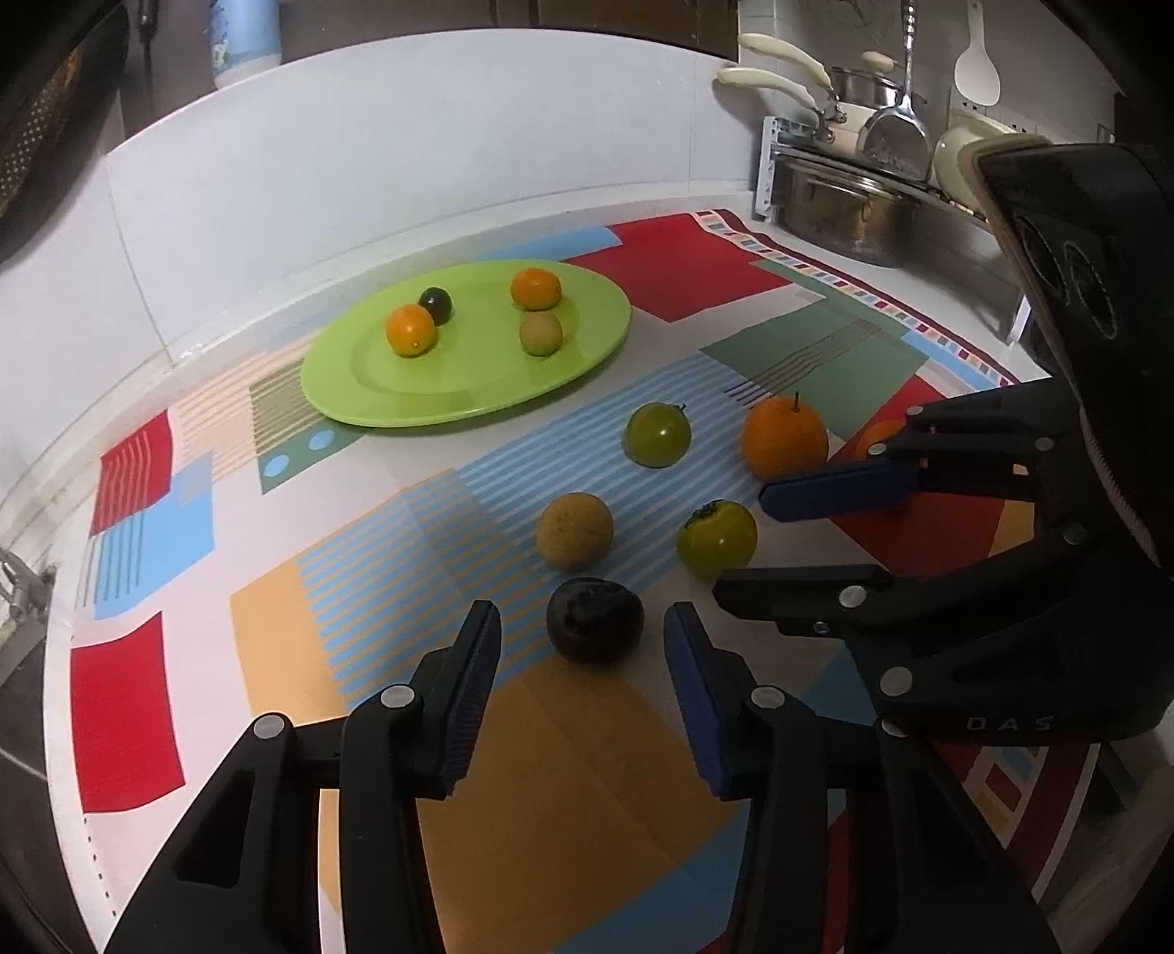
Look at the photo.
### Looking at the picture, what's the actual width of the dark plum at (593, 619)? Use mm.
Roughly 30 millimetres

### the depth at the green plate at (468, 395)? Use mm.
Roughly 223 millimetres

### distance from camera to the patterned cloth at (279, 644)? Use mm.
Roughly 143 millimetres

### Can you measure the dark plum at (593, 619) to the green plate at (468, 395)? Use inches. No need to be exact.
Roughly 6 inches

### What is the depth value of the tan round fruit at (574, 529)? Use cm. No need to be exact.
Roughly 15 centimetres

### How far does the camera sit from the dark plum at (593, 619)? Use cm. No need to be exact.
Roughly 13 centimetres

